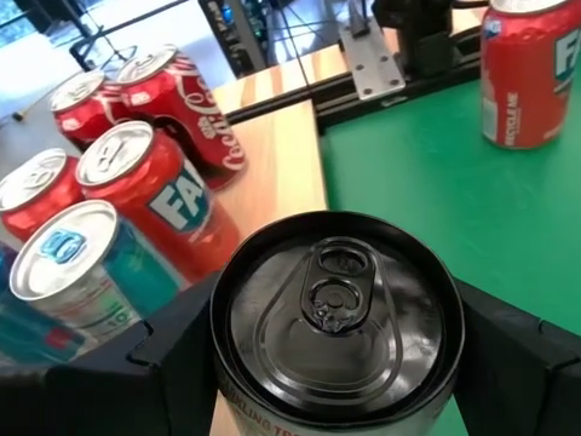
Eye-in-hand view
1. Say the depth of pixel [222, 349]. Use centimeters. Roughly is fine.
approx. 8cm
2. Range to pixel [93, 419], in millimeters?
approx. 44mm
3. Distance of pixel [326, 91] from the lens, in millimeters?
approx. 462mm
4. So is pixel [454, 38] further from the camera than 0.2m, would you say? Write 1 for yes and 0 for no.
1
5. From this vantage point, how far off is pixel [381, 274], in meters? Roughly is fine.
approx. 0.09m
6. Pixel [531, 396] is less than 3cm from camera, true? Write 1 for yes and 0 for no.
0
